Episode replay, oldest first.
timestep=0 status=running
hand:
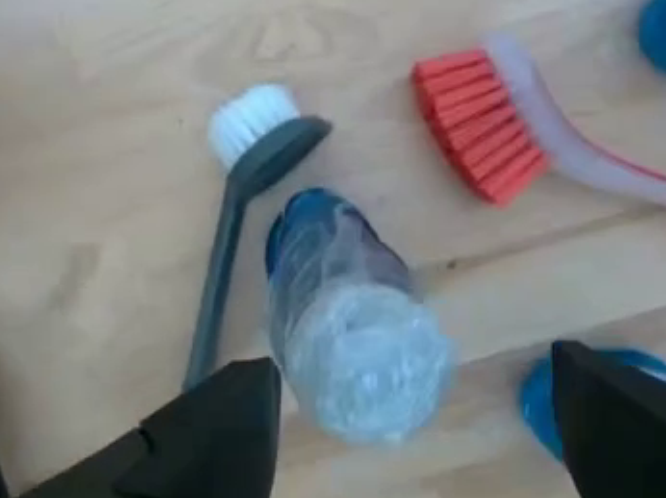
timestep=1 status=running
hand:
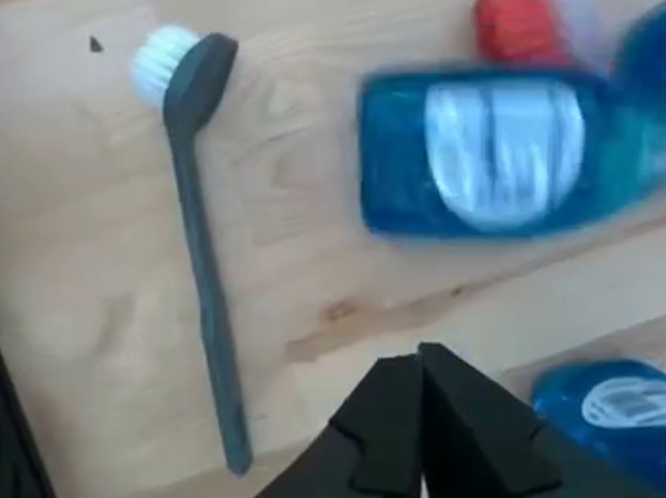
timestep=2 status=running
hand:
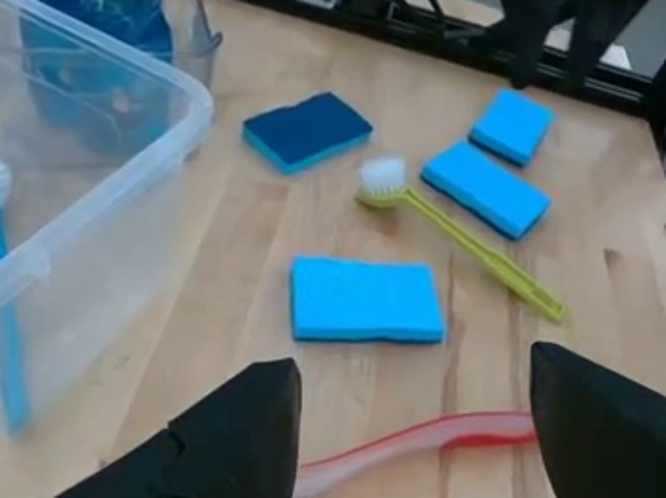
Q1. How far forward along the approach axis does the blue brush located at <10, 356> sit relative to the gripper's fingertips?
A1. 15.8 centimetres.

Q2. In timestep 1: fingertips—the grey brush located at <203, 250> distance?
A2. 19.7 centimetres.

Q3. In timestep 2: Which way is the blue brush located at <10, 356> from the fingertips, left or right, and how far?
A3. Left 16.9 centimetres.

